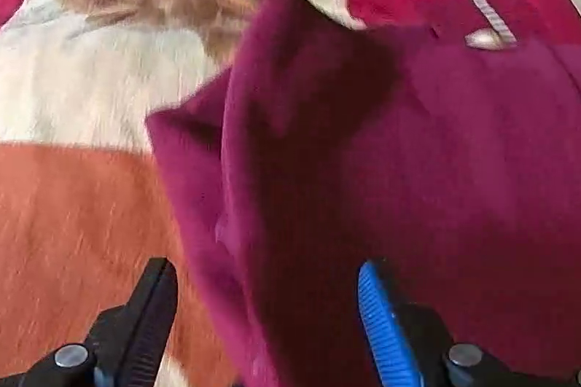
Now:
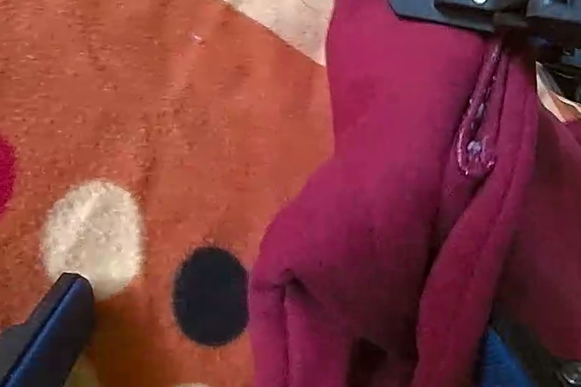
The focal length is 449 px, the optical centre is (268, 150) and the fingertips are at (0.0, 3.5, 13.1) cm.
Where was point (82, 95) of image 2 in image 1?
[112, 296]
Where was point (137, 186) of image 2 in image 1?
[178, 352]
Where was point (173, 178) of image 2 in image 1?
[199, 332]
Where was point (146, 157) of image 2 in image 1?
[176, 325]
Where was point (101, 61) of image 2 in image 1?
[116, 261]
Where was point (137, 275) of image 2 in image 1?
out of view
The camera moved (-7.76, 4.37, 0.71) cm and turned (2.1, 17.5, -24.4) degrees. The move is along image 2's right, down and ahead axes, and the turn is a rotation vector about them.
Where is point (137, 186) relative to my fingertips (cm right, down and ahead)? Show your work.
Same point in image 1: (178, 352)
Lens distortion: too large to triangulate
Estimated depth ≈ 13.6 cm
Right of the camera = (x - centre x) × depth / focal length = (137 - 268) × 13.6 / 449 = -4.0 cm
Down from the camera = (y - centre y) × depth / focal length = (186 - 150) × 13.6 / 449 = 1.1 cm
From the fingertips = (right, down, depth) - fingertips = (-4.0, 1.1, 13.6) - (0.0, 3.5, 13.1) = (-4.0, -2.4, 0.5) cm
Would closing now pinch that exact spot? no
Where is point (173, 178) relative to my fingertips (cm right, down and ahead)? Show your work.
Same point in image 1: (199, 332)
Lens distortion: large, but it has little effect on this depth
Corrected for the turn = (199, 332) rotated by (-2.1, -17.5, 24.4) degrees = (-39, 293)
Shift in x = -39 - 173 = -212 px
Pixels from centre = -39 - 268 = -307 px
Depth = (focal length × move right - pixels from centre × move ahead) / shift = (449 × (-7.76) - (-307) × 0.71) / (-212) = (-3484.24 - (-217.97)) / (-212) = -3266.27 / (-212) = 15.4 cm
Right of the camera = (x - centre x) × depth / focal length = (173 - 268) × 15.4 / 449 = -3.3 cm
Down from the camera = (y - centre y) × depth / focal length = (178 - 150) × 15.4 / 449 = 1.0 cm
From the fingertips = (right, down, depth) - fingertips = (-3.3, 1.0, 15.4) - (0.0, 3.5, 13.1) = (-3.3, -2.5, 2.3) cm
Would closing now pinch that exact spot? no
